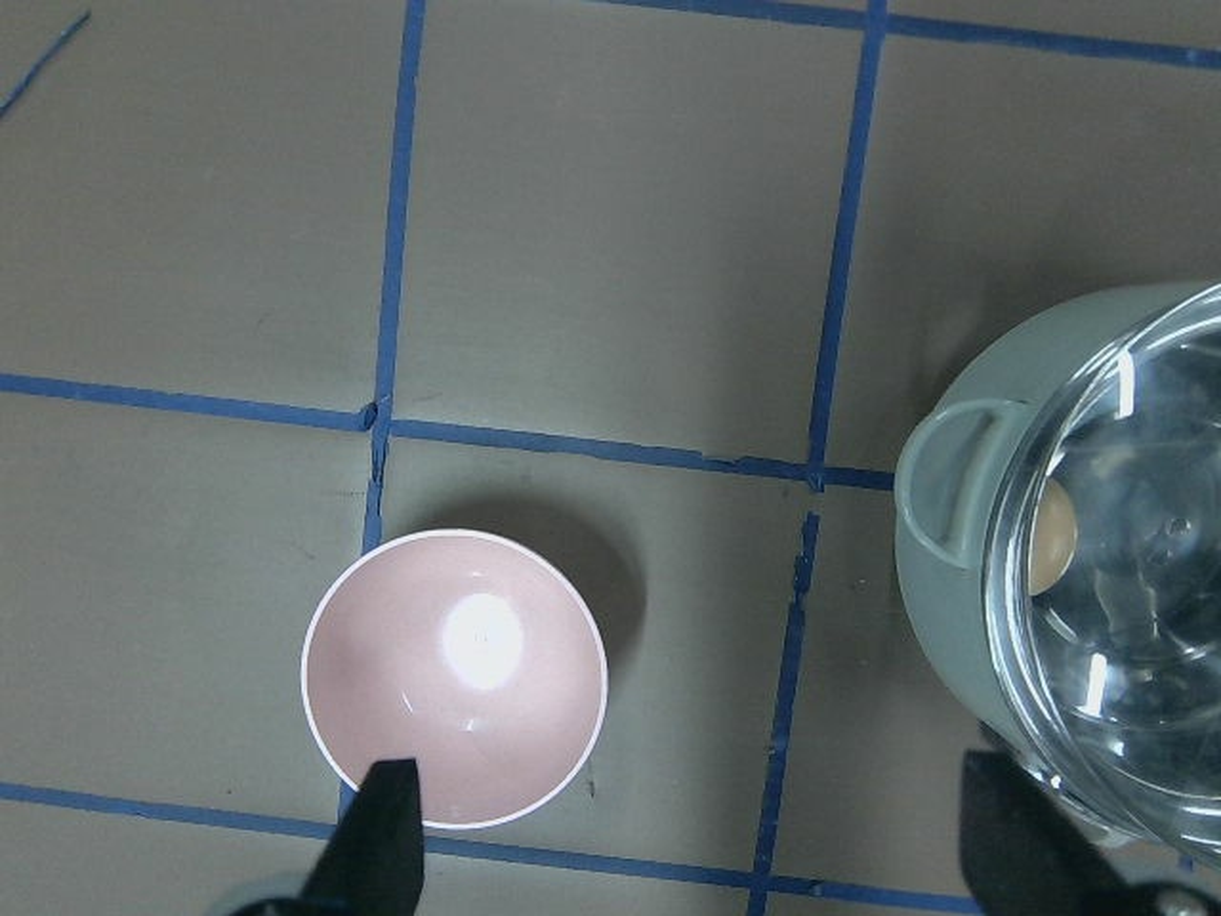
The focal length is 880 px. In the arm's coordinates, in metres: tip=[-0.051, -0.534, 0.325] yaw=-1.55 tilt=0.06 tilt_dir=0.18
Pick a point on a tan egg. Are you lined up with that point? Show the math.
Tan egg: pixel (1054, 542)
Going straight down, the gripper lands at: (649, 535)
Offset right in the image ≈ 0.185 m
Offset up in the image ≈ 0.004 m
Image right, in the arm's axes = (cos(yaw), sin(yaw)) = (cos(-1.55), sin(-1.55)) = (0.021, -1.000)
Image up, in the arm's axes = (-sin(yaw), cos(yaw)) = (1.000, 0.021)
Move = offset right × image right + offset up × image up = 0.185 × (0.021, -1.000) + 0.004 × (1.000, 0.021) = (0.008, -0.185) m
Target = tip + move = (-0.051, -0.534) + (0.008, -0.185) = (-0.043, -0.719) m
Length of the move = √(0.008² + (-0.185)²) = 0.185 m
Lined up (within 0.02 m)? 0.185 ≥ 0.02, so no
